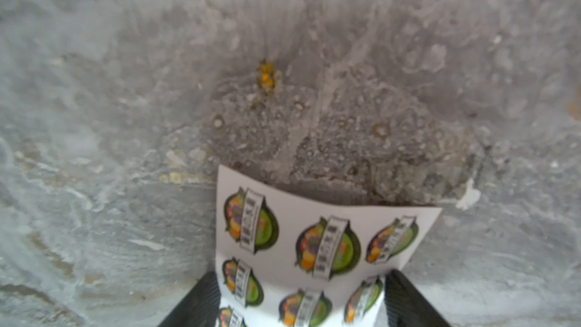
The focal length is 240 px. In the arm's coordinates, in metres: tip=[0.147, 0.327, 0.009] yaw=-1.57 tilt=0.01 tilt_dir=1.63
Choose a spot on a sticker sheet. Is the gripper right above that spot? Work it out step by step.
Sticker sheet: pixel (323, 235)
Going straight down, the gripper lands at: (305, 286)
Error right in the image ≈ 0.005 m
Error up in the image ≈ 0.033 m
Image right, in the arm's axes = (cos(yaw), sin(yaw)) = (cos(-1.57), sin(-1.57)) = (0.001, -1.000)
Image up, in the arm's axes = (-sin(yaw), cos(yaw)) = (1.000, 0.001)
Move = error right × image right + error up × image up = 0.005 × (0.001, -1.000) + 0.033 × (1.000, 0.001) = (0.033, -0.005) m
New position = tip + move = (0.147, 0.327) + (0.033, -0.005) = (0.180, 0.322) m
Distance to move = √(0.033² + (-0.005)²) = 0.033 m
Lined up (within 0.02 m)? 0.033 ≥ 0.02, so no
